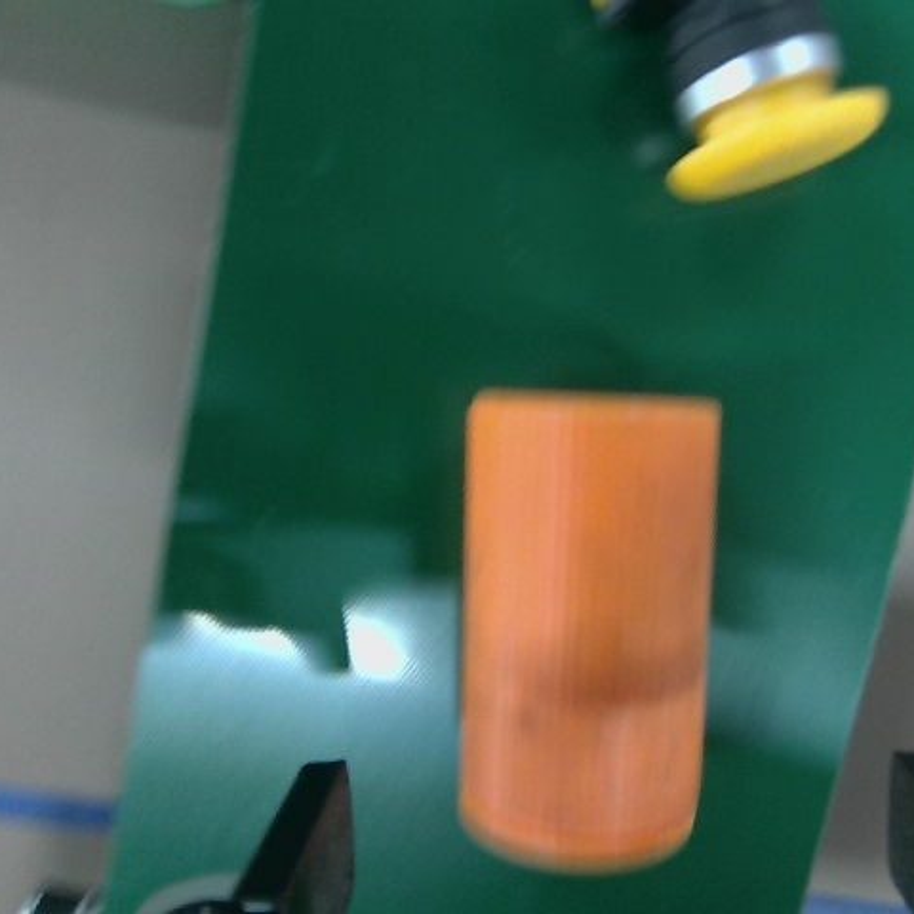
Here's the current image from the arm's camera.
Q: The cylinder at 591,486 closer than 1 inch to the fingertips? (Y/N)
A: N
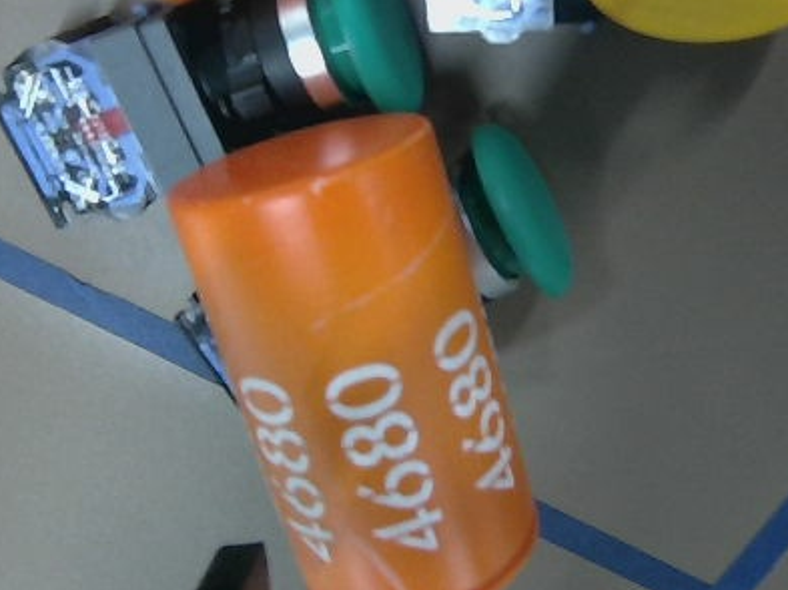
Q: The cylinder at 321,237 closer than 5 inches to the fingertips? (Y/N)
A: Y
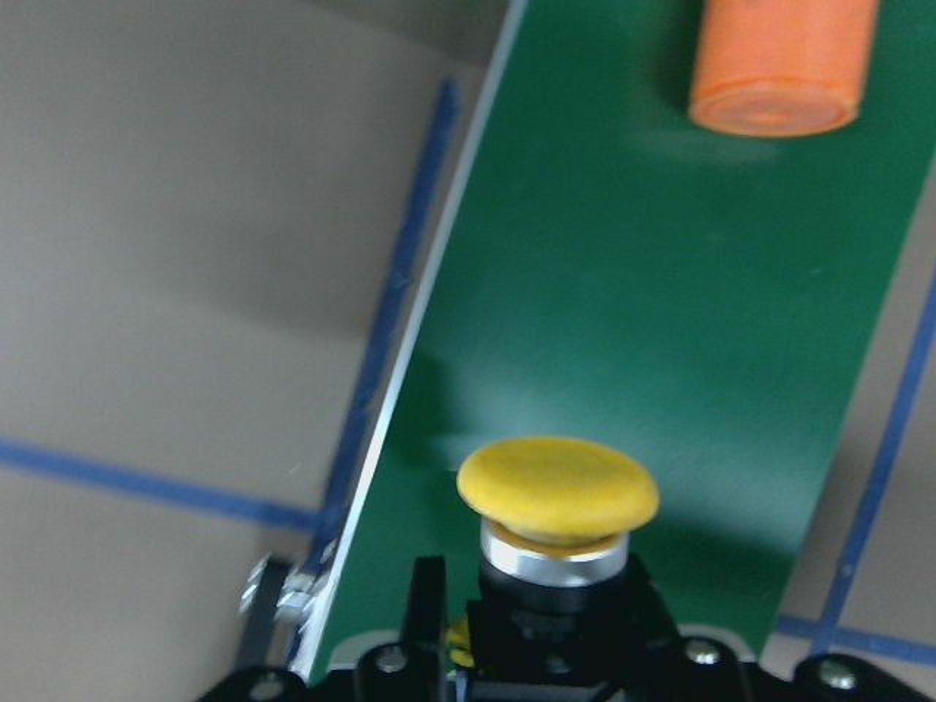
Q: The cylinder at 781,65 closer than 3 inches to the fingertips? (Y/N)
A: N
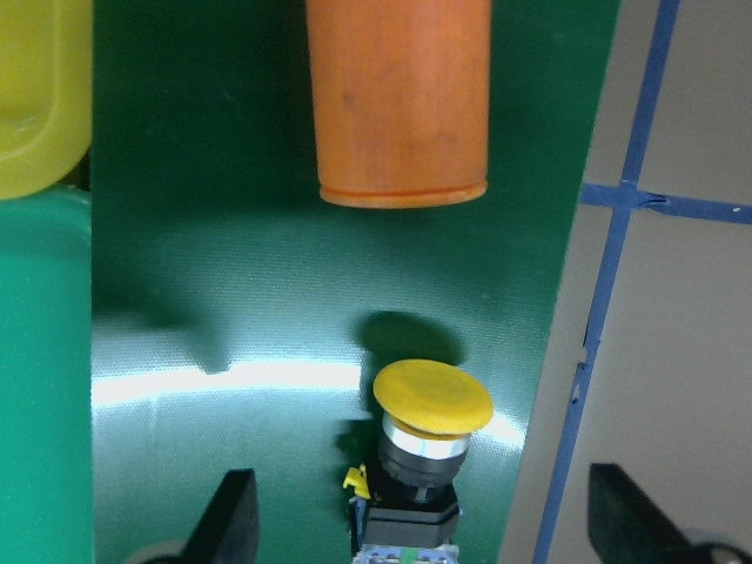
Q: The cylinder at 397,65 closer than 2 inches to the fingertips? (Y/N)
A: N
